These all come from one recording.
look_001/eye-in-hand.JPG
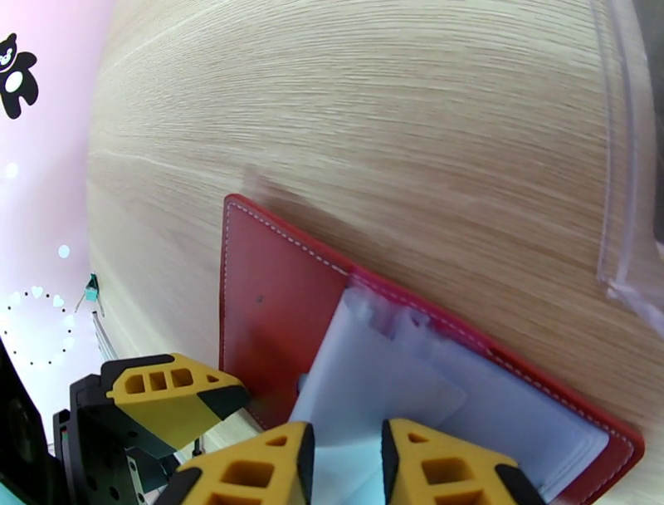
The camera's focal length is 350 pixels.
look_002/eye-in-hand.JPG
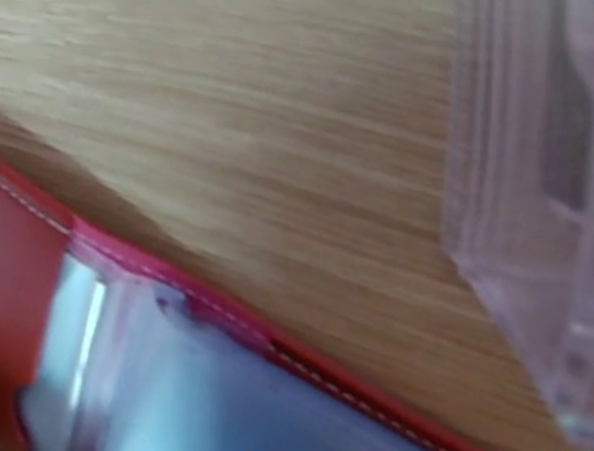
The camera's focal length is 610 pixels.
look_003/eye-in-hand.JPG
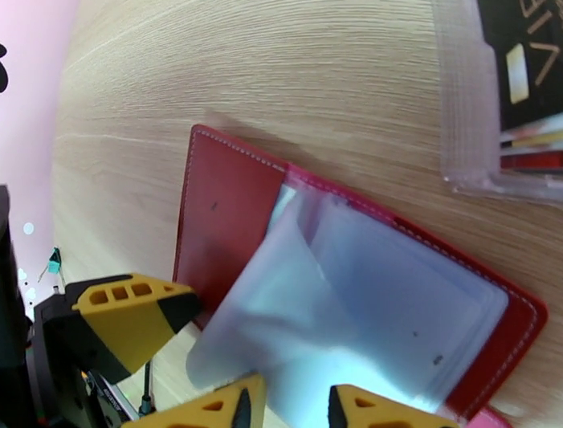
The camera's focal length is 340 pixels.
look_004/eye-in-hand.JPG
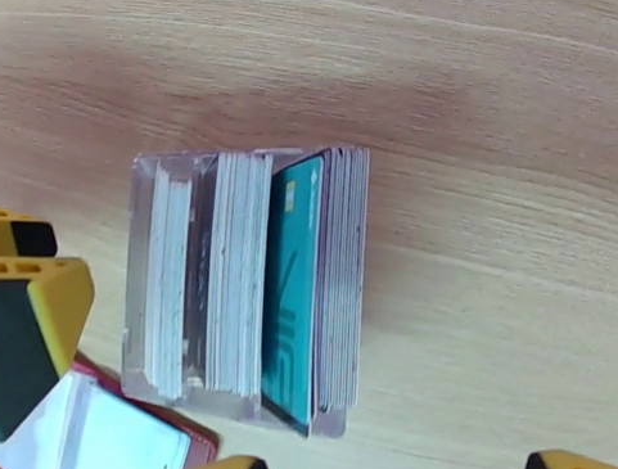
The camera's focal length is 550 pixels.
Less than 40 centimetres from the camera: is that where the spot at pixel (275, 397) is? Yes.
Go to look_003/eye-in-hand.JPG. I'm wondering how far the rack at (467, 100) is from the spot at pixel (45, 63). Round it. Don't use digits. Sixty centimetres.
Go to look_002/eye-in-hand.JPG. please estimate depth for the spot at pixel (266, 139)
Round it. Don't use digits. Ten centimetres.
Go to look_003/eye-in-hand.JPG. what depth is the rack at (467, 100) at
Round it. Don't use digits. Eight centimetres.
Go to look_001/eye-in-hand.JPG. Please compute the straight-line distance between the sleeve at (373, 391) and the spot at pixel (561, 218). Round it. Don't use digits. Seven centimetres.
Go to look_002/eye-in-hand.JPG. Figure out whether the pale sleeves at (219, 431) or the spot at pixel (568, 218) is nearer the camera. The spot at pixel (568, 218).
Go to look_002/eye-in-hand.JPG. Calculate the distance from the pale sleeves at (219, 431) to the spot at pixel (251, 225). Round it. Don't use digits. Four centimetres.
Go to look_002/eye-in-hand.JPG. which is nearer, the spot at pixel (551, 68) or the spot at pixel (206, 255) The spot at pixel (551, 68).
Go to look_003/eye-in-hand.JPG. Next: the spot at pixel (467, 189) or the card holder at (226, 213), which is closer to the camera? The spot at pixel (467, 189).
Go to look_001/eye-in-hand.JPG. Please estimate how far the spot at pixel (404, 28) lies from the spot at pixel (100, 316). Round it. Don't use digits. Fifty-five centimetres.
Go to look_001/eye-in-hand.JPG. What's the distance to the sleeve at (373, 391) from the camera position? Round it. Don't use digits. Ten centimetres.
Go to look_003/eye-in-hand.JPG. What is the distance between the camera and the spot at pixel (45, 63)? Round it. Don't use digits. Forty-one centimetres.
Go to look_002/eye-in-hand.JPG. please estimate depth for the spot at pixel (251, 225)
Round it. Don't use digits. Ten centimetres.
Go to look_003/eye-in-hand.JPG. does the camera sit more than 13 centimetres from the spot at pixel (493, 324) No.
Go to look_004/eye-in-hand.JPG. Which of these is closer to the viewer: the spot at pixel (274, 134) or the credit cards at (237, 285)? The credit cards at (237, 285).
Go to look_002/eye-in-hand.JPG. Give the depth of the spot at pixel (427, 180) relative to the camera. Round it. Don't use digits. Nine centimetres.
